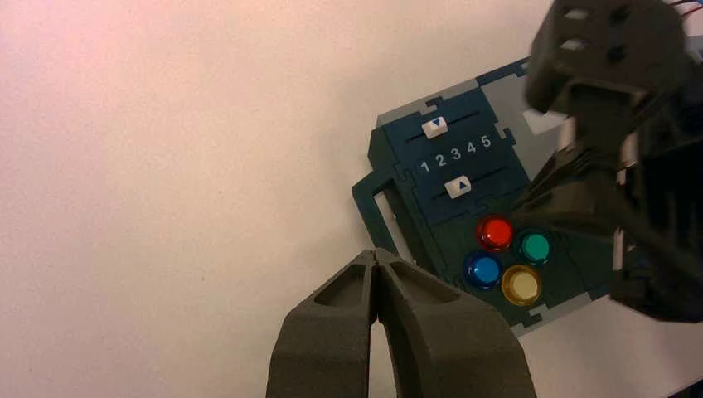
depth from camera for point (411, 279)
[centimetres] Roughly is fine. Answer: 11 centimetres.
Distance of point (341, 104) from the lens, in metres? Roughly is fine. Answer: 0.42 metres.
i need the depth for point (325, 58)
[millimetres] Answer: 426 millimetres.
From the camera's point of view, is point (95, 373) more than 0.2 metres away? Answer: Yes.
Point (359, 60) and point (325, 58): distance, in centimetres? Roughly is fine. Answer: 4 centimetres.
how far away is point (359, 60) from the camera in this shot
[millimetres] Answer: 426 millimetres.
